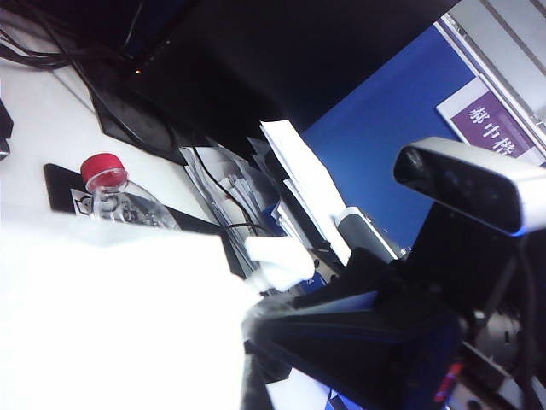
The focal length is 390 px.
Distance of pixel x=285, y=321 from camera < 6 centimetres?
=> no
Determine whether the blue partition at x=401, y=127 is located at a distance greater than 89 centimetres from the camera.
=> no
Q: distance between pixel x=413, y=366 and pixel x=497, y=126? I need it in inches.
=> about 23.3 inches
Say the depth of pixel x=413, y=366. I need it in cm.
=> about 17.2 centimetres
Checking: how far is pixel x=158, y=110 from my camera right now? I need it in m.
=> about 0.552 metres
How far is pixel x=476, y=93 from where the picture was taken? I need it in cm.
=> about 64.8 centimetres
